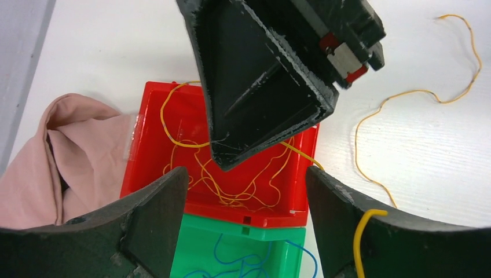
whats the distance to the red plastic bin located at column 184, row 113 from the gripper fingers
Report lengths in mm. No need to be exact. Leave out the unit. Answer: 178
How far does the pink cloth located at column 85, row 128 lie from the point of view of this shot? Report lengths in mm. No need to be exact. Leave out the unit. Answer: 279
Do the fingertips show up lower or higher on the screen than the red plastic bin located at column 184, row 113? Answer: lower
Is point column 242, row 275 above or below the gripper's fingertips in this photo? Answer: below
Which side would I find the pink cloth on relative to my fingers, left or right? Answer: left
